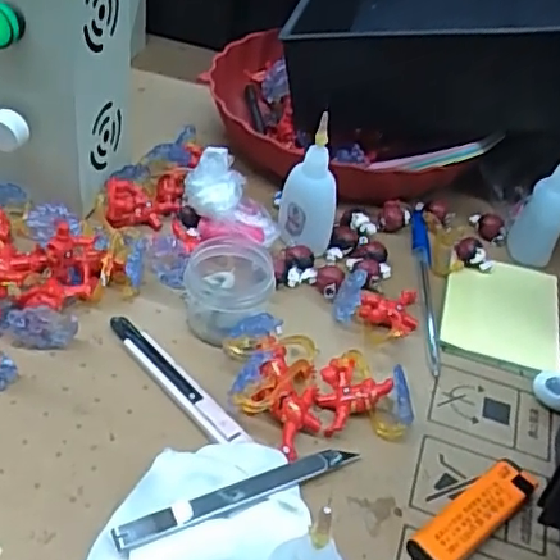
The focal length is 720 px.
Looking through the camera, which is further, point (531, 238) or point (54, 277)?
point (531, 238)

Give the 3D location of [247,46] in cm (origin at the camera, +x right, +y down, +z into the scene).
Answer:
(-3.1, -22.4, 69.2)

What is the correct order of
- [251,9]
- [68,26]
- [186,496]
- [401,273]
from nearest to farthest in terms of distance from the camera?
1. [186,496]
2. [68,26]
3. [401,273]
4. [251,9]

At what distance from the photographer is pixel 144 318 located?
1.516ft

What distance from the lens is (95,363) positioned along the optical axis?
1.389 feet

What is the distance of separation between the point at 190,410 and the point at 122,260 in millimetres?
124

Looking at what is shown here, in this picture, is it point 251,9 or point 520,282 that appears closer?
point 520,282

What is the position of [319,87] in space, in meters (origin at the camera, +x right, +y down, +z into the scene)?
(0.031, -0.149, 0.558)

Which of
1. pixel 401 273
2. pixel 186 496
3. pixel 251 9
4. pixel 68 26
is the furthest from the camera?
pixel 251 9

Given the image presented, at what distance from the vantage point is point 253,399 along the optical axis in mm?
394

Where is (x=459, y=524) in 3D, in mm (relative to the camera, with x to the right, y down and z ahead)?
(88, 120, 359)

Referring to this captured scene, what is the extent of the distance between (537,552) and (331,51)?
355 mm

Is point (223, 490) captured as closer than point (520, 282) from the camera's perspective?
Yes

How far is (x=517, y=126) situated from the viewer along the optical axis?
0.567 m

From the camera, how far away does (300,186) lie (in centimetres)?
49.8

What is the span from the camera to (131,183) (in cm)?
53.4

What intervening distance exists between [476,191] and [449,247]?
0.263 feet

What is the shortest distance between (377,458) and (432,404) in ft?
0.185

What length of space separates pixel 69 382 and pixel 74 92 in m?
0.204

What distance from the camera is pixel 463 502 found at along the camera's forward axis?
372mm

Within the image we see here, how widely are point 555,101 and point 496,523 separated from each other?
32.8 cm

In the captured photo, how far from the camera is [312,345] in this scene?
1.469 feet

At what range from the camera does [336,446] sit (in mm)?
399
